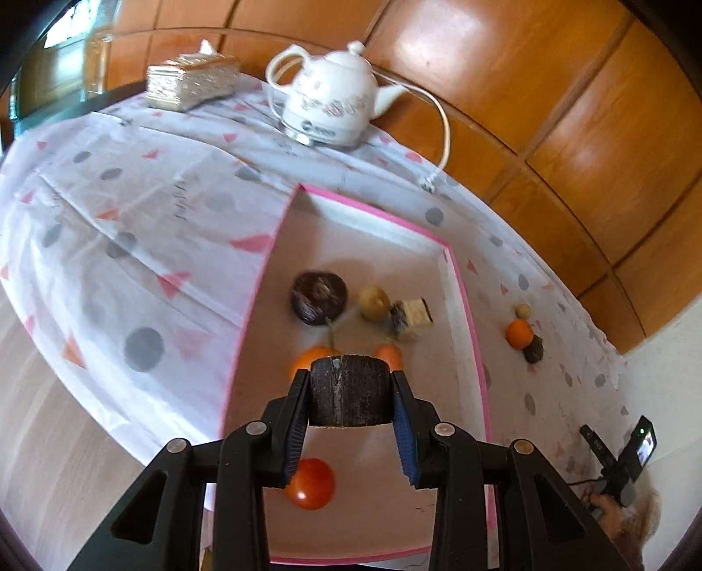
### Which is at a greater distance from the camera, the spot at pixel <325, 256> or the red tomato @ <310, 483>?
spot at pixel <325, 256>

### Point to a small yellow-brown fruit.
<374, 302>

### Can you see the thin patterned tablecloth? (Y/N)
Y.

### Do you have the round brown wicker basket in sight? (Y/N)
N.

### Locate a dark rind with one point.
<413, 313>

